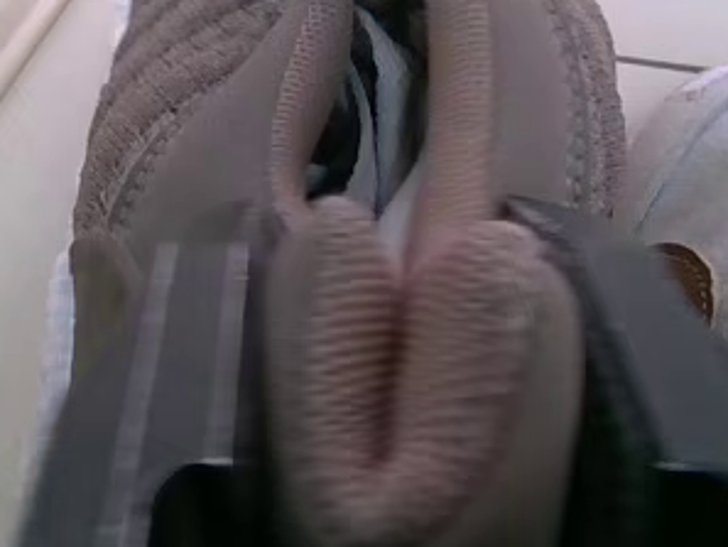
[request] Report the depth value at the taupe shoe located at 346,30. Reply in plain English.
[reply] The taupe shoe located at 346,30 sits about 10.0 centimetres away.
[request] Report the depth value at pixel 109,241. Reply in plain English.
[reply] Pixel 109,241 sits about 10.6 centimetres away.
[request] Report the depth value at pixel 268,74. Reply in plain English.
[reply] Pixel 268,74 sits about 9.9 centimetres away.
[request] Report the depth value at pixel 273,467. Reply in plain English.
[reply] Pixel 273,467 sits about 6.5 centimetres away.
